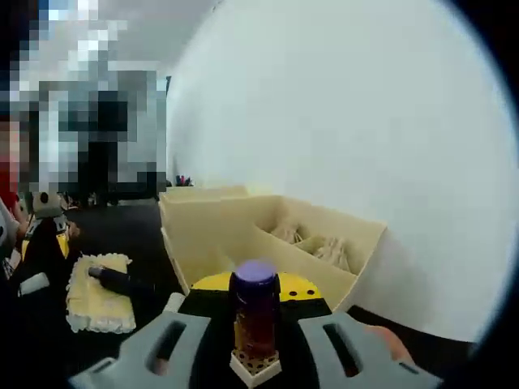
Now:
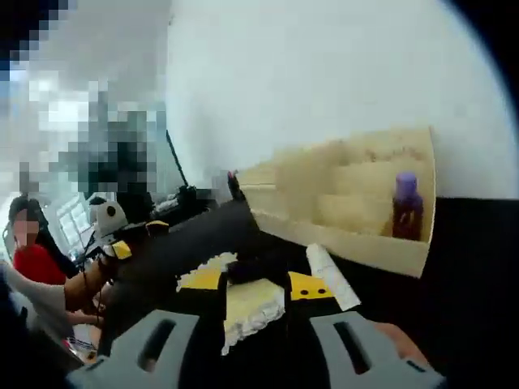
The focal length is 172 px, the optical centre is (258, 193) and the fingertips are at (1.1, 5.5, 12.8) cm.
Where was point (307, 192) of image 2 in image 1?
[208, 239]
